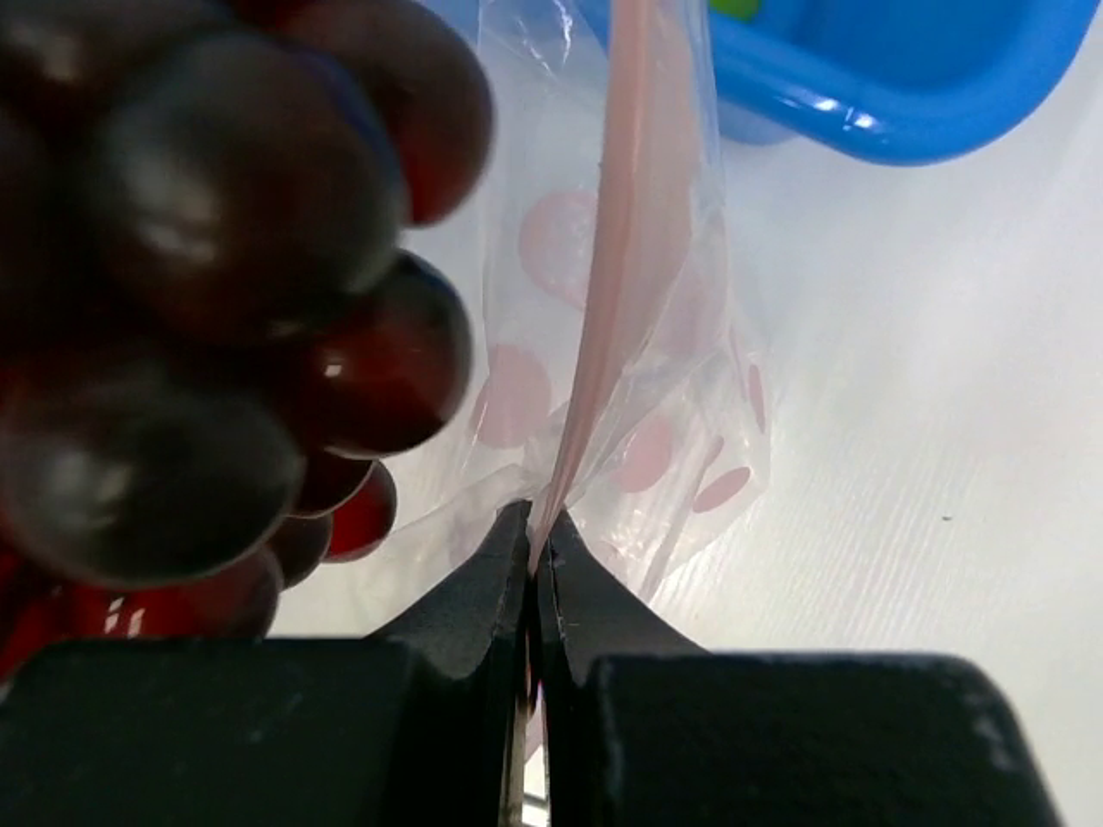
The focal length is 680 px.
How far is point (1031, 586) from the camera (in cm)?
31.4
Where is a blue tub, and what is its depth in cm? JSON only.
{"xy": [905, 104], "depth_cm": 17.0}
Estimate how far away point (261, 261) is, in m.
0.07
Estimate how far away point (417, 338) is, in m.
0.09
